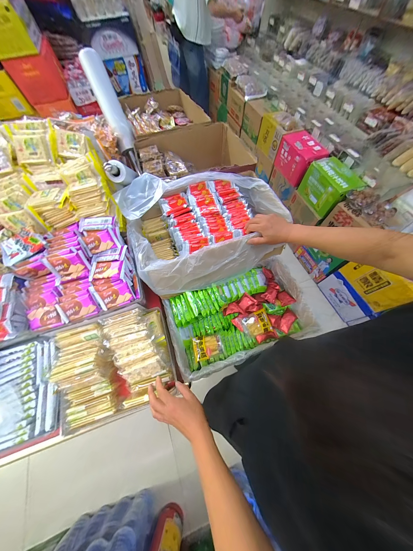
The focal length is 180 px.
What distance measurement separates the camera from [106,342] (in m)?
0.46

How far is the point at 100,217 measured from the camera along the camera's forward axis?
496 millimetres

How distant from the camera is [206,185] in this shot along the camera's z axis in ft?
2.10

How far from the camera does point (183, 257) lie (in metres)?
0.48

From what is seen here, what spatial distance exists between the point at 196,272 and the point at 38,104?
6.106ft

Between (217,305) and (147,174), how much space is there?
0.48 metres

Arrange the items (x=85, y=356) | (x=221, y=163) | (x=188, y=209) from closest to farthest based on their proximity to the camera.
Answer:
(x=85, y=356) < (x=188, y=209) < (x=221, y=163)

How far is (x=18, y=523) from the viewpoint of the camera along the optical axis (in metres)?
0.93

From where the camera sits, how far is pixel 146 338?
1.570 feet

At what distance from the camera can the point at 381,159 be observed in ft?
3.45

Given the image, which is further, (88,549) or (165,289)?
(88,549)

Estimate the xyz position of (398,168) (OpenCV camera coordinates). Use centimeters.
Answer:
(112.3, -62.4, 102.8)

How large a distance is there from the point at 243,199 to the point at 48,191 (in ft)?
1.97

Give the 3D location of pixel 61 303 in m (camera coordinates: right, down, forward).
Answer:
(-0.370, 0.072, 0.447)

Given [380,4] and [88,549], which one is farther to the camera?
[380,4]

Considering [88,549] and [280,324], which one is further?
[88,549]

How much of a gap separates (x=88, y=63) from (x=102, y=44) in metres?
1.30

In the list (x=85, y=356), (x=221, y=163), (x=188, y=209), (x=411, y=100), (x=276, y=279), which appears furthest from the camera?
(x=411, y=100)

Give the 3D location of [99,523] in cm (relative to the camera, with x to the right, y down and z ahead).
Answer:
(-51.6, 119.4, 84.7)

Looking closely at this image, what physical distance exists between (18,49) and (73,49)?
1.400ft

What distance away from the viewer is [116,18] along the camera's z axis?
133.9cm

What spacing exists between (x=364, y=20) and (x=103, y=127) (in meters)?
1.82

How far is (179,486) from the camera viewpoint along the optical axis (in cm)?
100.8
